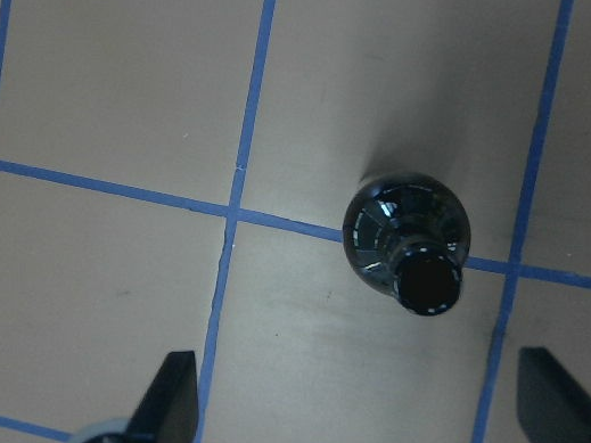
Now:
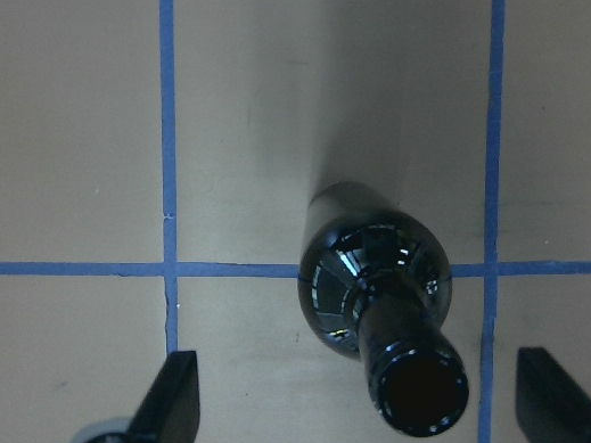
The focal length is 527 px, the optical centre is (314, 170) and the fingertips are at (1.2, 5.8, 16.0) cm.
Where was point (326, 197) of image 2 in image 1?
[376, 173]
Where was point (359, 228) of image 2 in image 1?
[400, 185]
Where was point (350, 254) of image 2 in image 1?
[389, 204]
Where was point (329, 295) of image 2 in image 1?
[368, 235]
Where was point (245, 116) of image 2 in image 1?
[320, 95]
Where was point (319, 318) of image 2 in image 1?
[357, 254]
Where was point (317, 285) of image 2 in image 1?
[358, 227]
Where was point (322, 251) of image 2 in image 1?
[366, 200]
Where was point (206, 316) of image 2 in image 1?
[255, 258]
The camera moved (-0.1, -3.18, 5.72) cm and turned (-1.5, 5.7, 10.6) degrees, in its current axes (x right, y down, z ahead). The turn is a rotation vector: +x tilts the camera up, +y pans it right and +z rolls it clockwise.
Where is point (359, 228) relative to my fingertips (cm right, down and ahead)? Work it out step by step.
Same point in image 1: (400, 185)
Lens distortion: small
With the camera's turn undone = (400, 185) rotated by (1.5, -5.7, -10.6) degrees = (347, 160)
Disparity in y = 160 − 228 = -68 px
Pixels from centre = 160 − 170 = -10 px
Depth = (focal length × move down − pixels from centre × move ahead) / disparity = (527 × (-3.18) − (-10) × 5.72) / (-68) = (-1675.86 − (-57.2)) / (-68) = -1618.66 / (-68) = 23.8 cm
Right of the camera = (x − centre x) × depth / focal length = (359 − 314) × 23.8 / 527 = 2.0 cm
Down from the camera = (y − centre y) × depth / focal length = (228 − 170) × 23.8 / 527 = 2.6 cm
From the fingertips = (right, down, depth) − fingertips = (2.0, 2.6, 23.8) − (1.2, 5.8, 16.0) = (0.8, -3.2, 7.8) cm
Between the fingers? no
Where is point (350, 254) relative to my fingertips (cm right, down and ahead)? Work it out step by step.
Same point in image 1: (389, 204)
Lens distortion: small
With the camera's turn undone = (389, 204) rotated by (1.5, -5.7, -10.6) degrees = (340, 181)
Disparity in y = 181 − 254 = -73 px
Pixels from centre = 181 − 170 = 11 px
Depth = (focal length × move down − pixels from centre × move ahead) / disparity = (527 × (-3.18) − 11 × 5.72) / (-73) = (-1675.86 − 62.92) / (-73) = -1738.78 / (-73) = 23.8 cm
Right of the camera = (x − centre x) × depth / focal length = (350 − 314) × 23.8 / 527 = 1.6 cm
Down from the camera = (y − centre y) × depth / focal length = (254 − 170) × 23.8 / 527 = 3.8 cm
From the fingertips = (right, down, depth) − fingertips = (1.6, 3.8, 23.8) − (1.2, 5.8, 16.0) = (0.4, -2.0, 7.8) cm
Between the fingers? no
